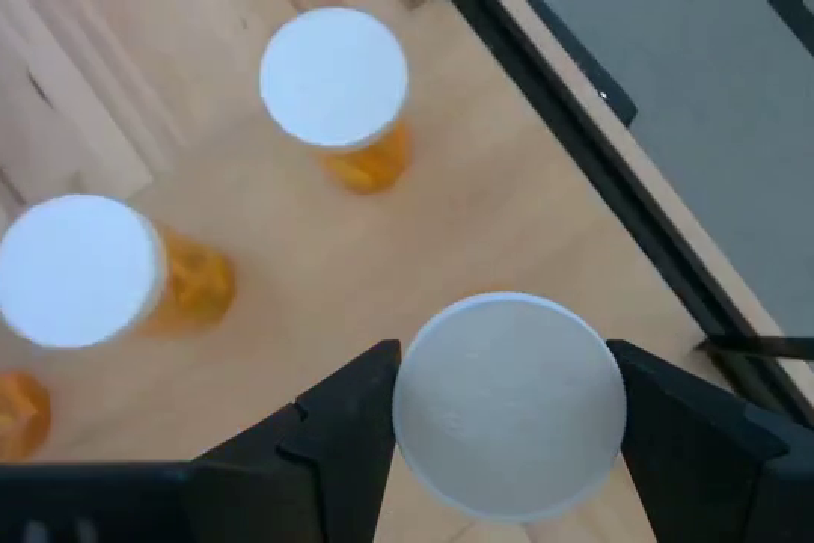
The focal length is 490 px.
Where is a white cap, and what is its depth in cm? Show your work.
Position in the image: (79, 264)
Edge pixels: (78, 195), (78, 347)
Size in pixels = 347 - 195 = 152 px
Real size ≈ 4.5 cm
Depth = focal length · real size / size in pixels = 490 · 4.5 / 152 = 14.5 cm
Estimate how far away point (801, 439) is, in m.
0.06
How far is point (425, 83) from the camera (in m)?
0.22
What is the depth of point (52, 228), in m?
0.14
